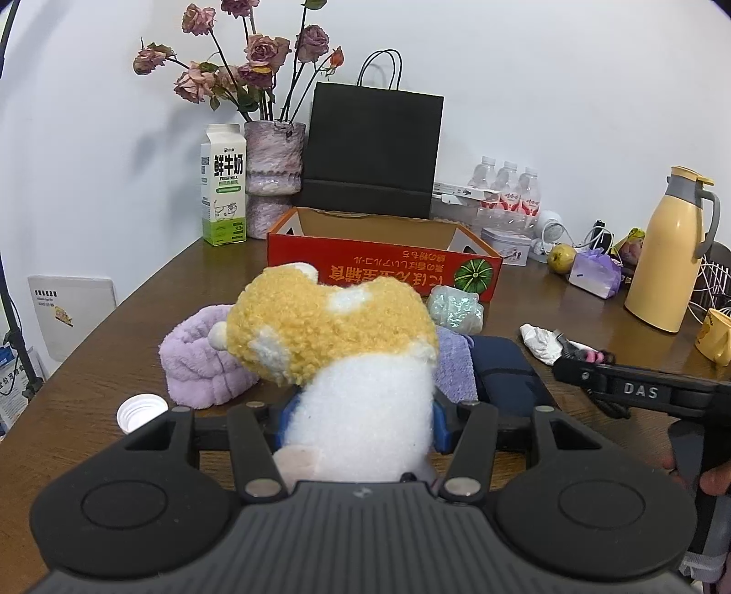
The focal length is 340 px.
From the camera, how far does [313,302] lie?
137 mm

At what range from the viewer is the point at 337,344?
0.126 m

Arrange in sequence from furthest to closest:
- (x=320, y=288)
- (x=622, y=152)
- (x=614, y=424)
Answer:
(x=622, y=152) → (x=614, y=424) → (x=320, y=288)

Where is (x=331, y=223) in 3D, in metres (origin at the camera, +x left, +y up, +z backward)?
(0.063, 0.157, -0.644)

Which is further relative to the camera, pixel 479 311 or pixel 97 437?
pixel 479 311

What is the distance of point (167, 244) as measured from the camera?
75.3cm

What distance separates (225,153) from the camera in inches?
21.20

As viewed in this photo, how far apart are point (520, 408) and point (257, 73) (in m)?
0.583

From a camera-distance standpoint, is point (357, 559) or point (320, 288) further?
point (320, 288)

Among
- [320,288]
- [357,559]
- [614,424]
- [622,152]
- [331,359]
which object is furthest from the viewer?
[622,152]

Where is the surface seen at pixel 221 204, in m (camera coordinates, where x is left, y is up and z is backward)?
(0.263, 0.186, -0.575)

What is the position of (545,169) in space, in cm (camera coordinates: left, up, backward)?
(-46.9, 34.7, -74.0)

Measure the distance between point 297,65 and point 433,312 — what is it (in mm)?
494

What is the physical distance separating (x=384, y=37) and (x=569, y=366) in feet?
2.478

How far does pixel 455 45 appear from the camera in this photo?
60.2 cm

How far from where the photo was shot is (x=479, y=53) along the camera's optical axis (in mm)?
611

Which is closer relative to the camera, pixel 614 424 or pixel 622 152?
pixel 614 424

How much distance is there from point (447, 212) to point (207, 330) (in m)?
0.563

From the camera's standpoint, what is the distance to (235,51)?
22.63 inches

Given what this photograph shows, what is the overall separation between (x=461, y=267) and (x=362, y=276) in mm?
137

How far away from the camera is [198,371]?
21.8 centimetres

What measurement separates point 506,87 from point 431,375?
824 mm

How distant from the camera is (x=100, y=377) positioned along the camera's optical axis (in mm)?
237
